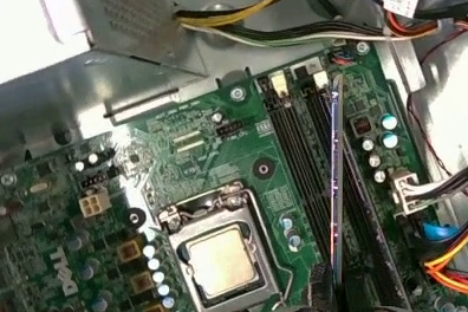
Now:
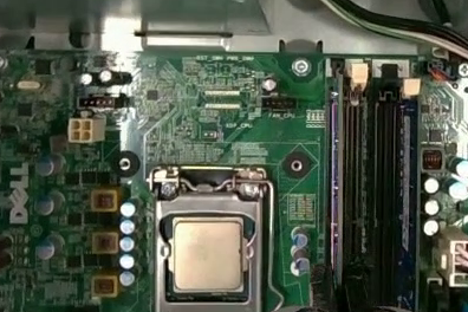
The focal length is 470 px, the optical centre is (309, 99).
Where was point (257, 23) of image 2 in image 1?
[189, 76]
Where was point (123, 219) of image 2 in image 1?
[148, 259]
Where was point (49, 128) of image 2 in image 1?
[66, 213]
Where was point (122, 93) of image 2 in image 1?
[110, 166]
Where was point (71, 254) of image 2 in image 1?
[120, 301]
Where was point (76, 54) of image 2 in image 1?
[65, 150]
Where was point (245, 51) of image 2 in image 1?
[191, 98]
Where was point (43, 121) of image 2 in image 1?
[60, 210]
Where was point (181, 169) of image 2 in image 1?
[177, 205]
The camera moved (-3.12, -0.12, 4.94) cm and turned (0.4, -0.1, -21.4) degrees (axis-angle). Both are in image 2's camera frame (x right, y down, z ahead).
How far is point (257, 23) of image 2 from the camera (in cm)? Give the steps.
In image 1: (189, 76)
Lens distortion: small
Without the rotation = (189, 76) rotated by (-0.4, 0.1, 21.4) degrees = (206, 37)
Disparity in x = 206 - 257 = -51 px
Pixels from centre = 206 - 309 = -103 px
Depth = (focal length * move right - pixels from centre * move ahead) / disparity = (470 * (-3.12) - (-103) * 4.94) / (-51) = (-1466.4 - (-508.82)) / (-51) = -957.58 / (-51) = 18.8 cm
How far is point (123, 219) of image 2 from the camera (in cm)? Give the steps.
In image 1: (148, 259)
Lens distortion: small
Without the rotation = (148, 259) rotated by (-0.4, 0.1, 21.4) degrees = (101, 193)
Disparity in y = 193 - 219 = -26 px
Pixels from centre = 193 - 99 = 94 px
Depth = (focal length * move down - pixels from centre * move ahead) / disparity = (470 * (-0.12) - 94 * 4.94) / (-26) = (-56.4 - 464.36) / (-26) = -520.76 / (-26) = 20.0 cm
